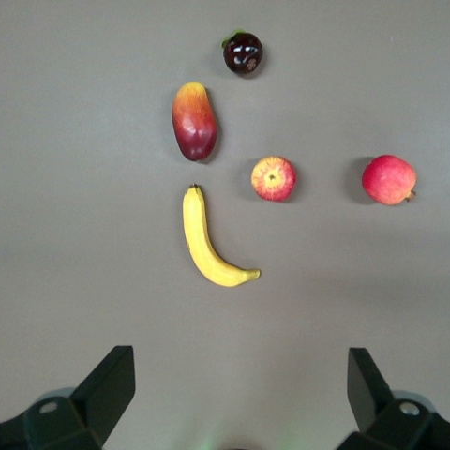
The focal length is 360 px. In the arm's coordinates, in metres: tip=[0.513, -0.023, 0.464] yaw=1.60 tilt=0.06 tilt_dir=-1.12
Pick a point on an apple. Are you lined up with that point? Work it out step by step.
Apple: pixel (274, 173)
Going straight down, the gripper lands at: (272, 234)
Error right in the image ≈ 0.006 m
Error up in the image ≈ 0.101 m
Image right, in the arm's axes = (cos(yaw), sin(yaw)) = (cos(1.60), sin(1.60)) = (-0.029, 1.000)
Image up, in the arm's axes = (-sin(yaw), cos(yaw)) = (-1.000, -0.029)
Move = error right · image right + error up · image up = 0.006 · (-0.029, 1.000) + 0.101 · (-1.000, -0.029) = (-0.101, 0.003) m
New position = tip + move = (0.513, -0.023) + (-0.101, 0.003) = (0.412, -0.020) m
Length of the move = √((-0.101)² + 0.003²) = 0.101 m
Lined up (within 0.02 m)? 0.101 ≥ 0.02, so no
